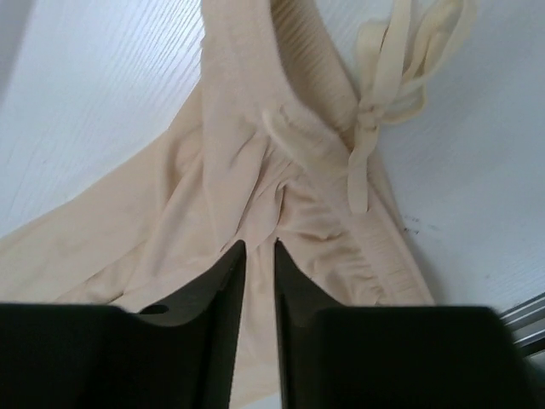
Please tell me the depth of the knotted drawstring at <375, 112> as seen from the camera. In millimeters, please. About 206 millimeters.
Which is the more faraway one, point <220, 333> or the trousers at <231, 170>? I think the trousers at <231, 170>.
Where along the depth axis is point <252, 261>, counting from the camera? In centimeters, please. Maybe 27.9 centimeters.
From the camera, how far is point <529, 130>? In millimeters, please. I'd estimate 202 millimeters.
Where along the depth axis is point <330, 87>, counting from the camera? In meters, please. About 0.196 meters from the camera.
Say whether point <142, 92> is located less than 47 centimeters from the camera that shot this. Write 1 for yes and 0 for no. 1
